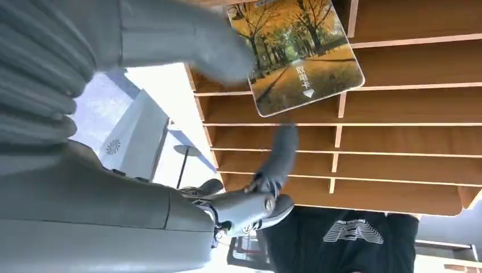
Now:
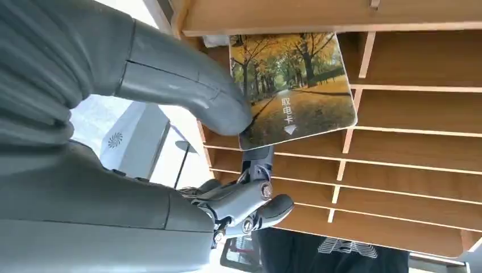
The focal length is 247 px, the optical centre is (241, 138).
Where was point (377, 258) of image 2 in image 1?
[383, 244]
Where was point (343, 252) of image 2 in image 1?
[348, 240]
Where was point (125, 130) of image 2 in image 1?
[122, 136]
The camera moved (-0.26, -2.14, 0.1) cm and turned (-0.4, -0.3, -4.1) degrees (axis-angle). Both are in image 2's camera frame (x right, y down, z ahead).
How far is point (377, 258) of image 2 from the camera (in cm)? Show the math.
In image 1: (383, 244)
Lens distortion: small
Corrected for the turn = (383, 244) rotated by (0.4, 0.3, 4.1) degrees = (376, 252)
Disparity in y = 252 - 258 = -6 px, too small to triangulate
Depth by eye: about 80.4 cm
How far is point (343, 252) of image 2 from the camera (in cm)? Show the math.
In image 1: (348, 240)
Lens distortion: small
Corrected for the turn = (348, 240) rotated by (0.4, 0.3, 4.1) degrees = (342, 246)
Disparity in y = 246 - 252 = -6 px, too small to triangulate
Depth by eye: about 81.3 cm
